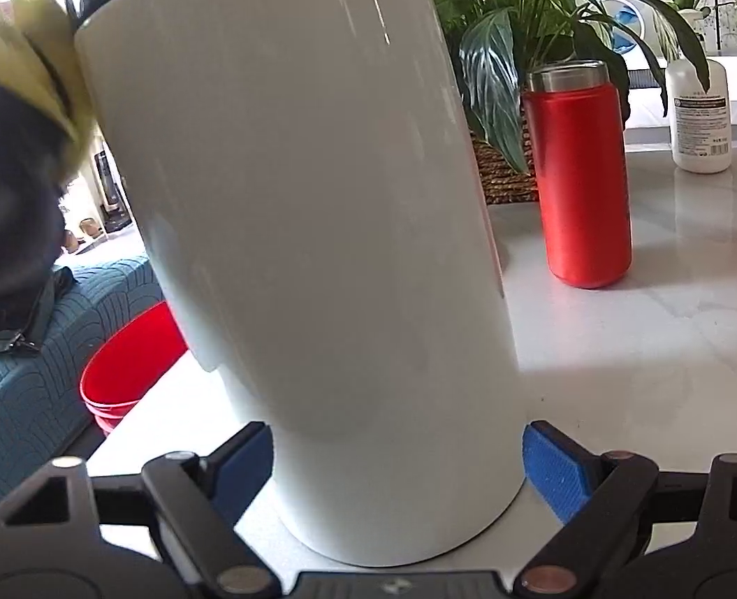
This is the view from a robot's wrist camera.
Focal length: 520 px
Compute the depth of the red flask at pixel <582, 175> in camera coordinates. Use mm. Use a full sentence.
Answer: As far as I can tell, the red flask at pixel <582, 175> is 324 mm from the camera.
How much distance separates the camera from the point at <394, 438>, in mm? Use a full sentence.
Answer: The distance between the camera and the point at <394, 438> comes out to 166 mm.
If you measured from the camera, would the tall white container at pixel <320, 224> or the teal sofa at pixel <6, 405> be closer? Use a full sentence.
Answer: The nearer to the camera, of the tall white container at pixel <320, 224> and the teal sofa at pixel <6, 405>, is the tall white container.
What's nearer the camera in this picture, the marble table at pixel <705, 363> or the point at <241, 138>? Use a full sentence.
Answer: When the marble table at pixel <705, 363> and the point at <241, 138> are compared by distance to the camera, the closer is the point at <241, 138>.
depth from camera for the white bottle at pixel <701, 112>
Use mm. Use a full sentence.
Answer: The camera is separated from the white bottle at pixel <701, 112> by 453 mm.
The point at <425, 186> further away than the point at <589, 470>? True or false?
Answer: true
